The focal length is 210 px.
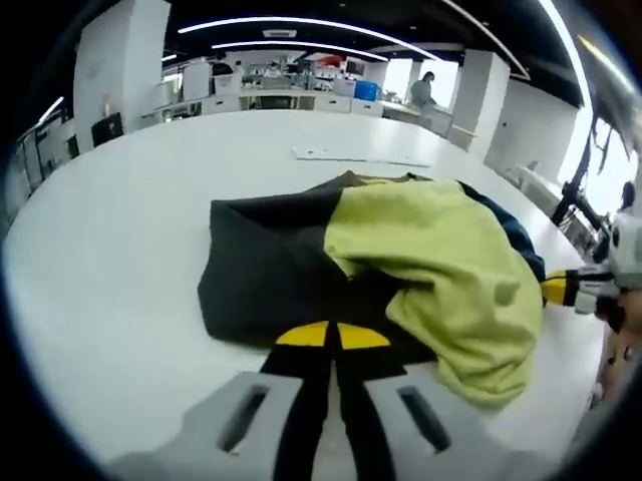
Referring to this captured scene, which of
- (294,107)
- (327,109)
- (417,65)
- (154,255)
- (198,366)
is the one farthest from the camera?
(417,65)

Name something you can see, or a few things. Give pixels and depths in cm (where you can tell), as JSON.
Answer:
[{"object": "garment", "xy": [401, 272], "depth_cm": 14.0}, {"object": "white table", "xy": [110, 251]}, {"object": "thin flat white strip", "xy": [361, 156], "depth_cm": 38.8}]

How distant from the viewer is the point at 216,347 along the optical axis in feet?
0.35

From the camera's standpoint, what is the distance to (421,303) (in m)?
0.12

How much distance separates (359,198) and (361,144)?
0.31 metres

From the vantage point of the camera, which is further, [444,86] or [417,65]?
[417,65]

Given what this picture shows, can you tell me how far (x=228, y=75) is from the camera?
59.07 inches

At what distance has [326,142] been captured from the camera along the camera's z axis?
0.43 meters

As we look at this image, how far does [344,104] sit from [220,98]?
1312 mm

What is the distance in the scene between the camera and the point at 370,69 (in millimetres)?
5024

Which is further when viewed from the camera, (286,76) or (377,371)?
(286,76)

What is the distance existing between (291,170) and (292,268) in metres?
0.20

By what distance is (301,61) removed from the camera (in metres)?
4.28

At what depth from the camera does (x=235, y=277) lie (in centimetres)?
13.1

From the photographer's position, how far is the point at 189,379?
3.38 inches

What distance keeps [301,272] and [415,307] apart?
0.08m

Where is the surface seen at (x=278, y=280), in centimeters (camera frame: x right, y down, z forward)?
(-3.4, 3.0, 13.4)

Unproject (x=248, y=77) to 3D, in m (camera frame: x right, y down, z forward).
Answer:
(-1.920, -3.704, 3.684)
